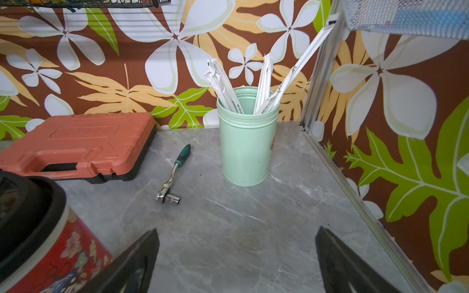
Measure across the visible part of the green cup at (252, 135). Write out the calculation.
Real span ≈ 9.6 cm
Endpoints: (220, 138), (274, 134)
Span in pixels = √((274 − 220)² + (138 − 134)²) = 54 px
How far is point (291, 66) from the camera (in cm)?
45.3
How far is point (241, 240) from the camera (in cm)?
26.4
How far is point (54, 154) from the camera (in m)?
0.333
